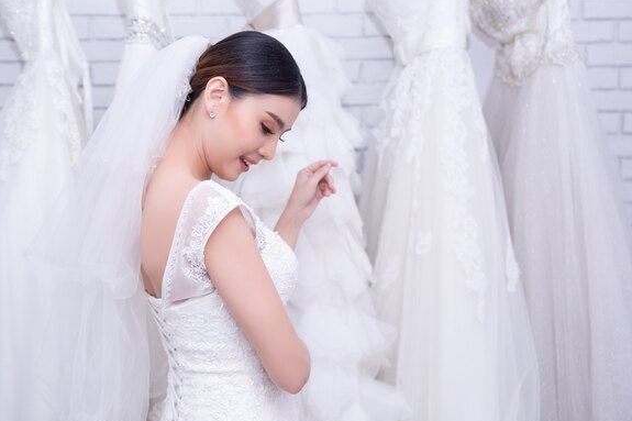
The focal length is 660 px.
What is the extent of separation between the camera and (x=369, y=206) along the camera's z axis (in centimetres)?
176

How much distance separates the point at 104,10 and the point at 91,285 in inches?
43.4

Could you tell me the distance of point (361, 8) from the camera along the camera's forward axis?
2025 millimetres

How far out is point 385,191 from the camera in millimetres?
1703

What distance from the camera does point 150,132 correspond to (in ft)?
3.78

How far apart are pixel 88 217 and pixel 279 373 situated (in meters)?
0.44

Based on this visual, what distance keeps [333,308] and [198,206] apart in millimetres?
530

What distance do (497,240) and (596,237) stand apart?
251mm

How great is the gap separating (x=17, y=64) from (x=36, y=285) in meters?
0.86

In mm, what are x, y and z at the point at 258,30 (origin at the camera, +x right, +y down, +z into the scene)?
(-137, -432, 1573)

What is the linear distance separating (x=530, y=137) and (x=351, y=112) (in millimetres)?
604

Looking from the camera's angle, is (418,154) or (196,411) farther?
(418,154)

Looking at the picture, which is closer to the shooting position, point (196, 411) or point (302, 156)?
point (196, 411)

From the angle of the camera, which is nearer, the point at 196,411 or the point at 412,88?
the point at 196,411

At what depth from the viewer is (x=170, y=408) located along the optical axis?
4.00ft

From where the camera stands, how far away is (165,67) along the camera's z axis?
1.20 meters

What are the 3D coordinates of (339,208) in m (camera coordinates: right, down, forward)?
(0.05, -0.01, 1.49)

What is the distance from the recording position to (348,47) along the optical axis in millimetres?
2033

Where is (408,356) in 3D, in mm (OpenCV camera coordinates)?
(213, 338, 1510)

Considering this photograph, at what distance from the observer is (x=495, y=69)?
1.87 metres

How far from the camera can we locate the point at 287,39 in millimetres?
1498
